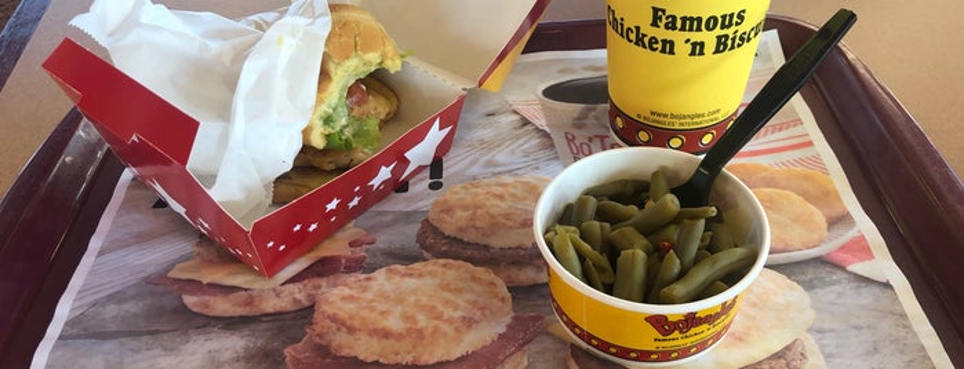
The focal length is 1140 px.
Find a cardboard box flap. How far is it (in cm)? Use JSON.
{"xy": [116, 112], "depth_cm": 44.7}
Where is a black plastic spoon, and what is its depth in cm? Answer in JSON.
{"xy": [764, 108], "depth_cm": 46.4}
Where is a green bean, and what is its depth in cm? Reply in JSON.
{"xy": [706, 274], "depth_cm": 43.4}
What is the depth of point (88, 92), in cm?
44.8
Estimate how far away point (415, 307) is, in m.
0.479
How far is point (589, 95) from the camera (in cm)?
60.6
